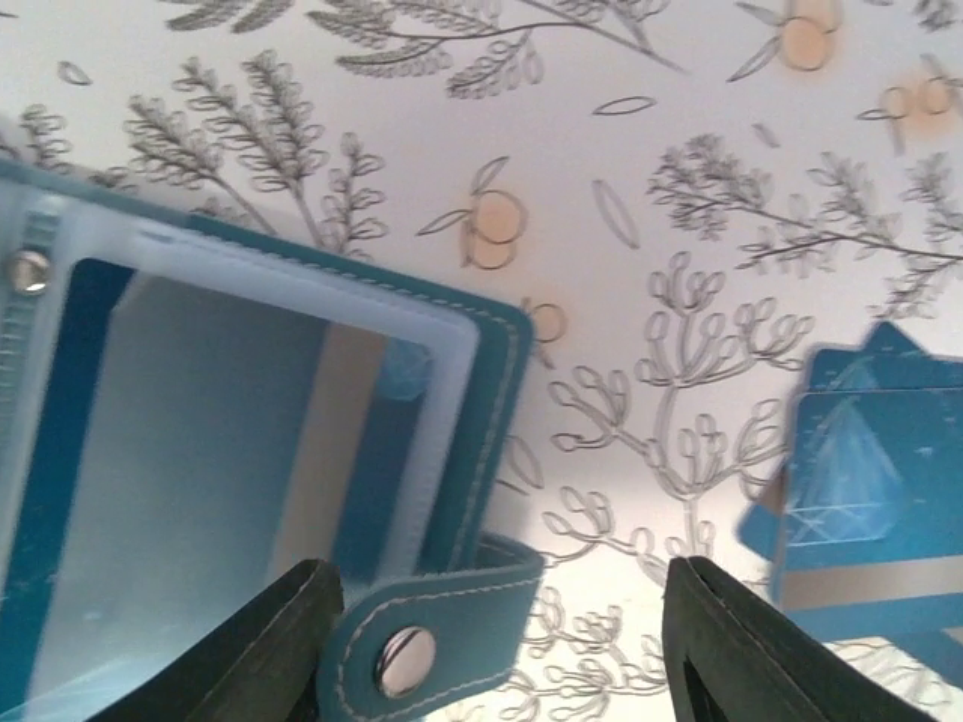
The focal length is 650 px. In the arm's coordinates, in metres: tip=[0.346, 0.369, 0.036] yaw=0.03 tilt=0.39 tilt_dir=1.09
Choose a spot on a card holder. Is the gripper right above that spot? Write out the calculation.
Card holder: pixel (184, 405)
Going straight down, the gripper lands at: (499, 563)
Offset right in the image ~ -0.047 m
Offset up in the image ~ 0.028 m
Image right, in the arm's axes = (cos(yaw), sin(yaw)) = (cos(0.03), sin(0.03)) = (1.000, 0.030)
Image up, in the arm's axes = (-sin(yaw), cos(yaw)) = (-0.030, 1.000)
Move = offset right * image right + offset up * image up = -0.047 * (1.000, 0.030) + 0.028 * (-0.030, 1.000) = (-0.048, 0.027) m
Goal = tip + move = (0.346, 0.369) + (-0.048, 0.027) = (0.298, 0.396) m
Distance to move = sqrt((-0.048)**2 + 0.027**2) = 0.055 m
Lined up (within 0.02 m)? 0.055 >= 0.02, so no
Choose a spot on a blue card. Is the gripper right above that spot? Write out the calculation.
Blue card: pixel (920, 552)
Going straight down, the gripper lands at: (499, 563)
Offset right in the image ~ 0.095 m
Offset up in the image ~ -0.012 m
Image right, in the arm's axes = (cos(yaw), sin(yaw)) = (cos(0.03), sin(0.03)) = (1.000, 0.030)
Image up, in the arm's axes = (-sin(yaw), cos(yaw)) = (-0.030, 1.000)
Move = offset right * image right + offset up * image up = 0.095 * (1.000, 0.030) + (-0.012) * (-0.030, 1.000) = (0.095, -0.009) m
Goal = tip + move = (0.346, 0.369) + (0.095, -0.009) = (0.441, 0.360) m
Distance to move = sqrt(0.095**2 + (-0.009)**2) = 0.095 m
Lined up (within 0.02 m)? 0.095 >= 0.02, so no
